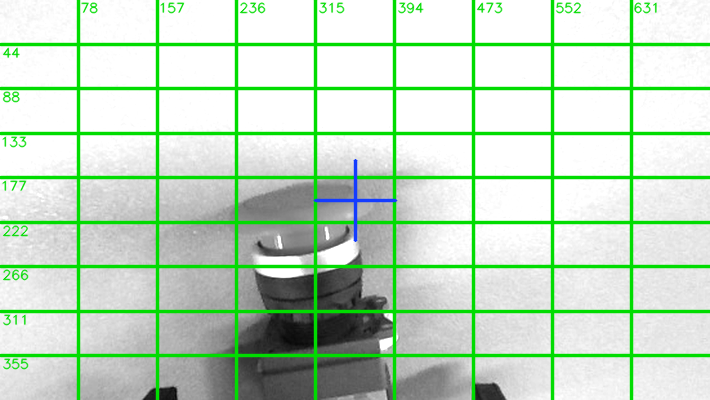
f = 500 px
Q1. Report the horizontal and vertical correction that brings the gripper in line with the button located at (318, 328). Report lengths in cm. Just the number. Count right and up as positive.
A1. (0.0, 3.2)

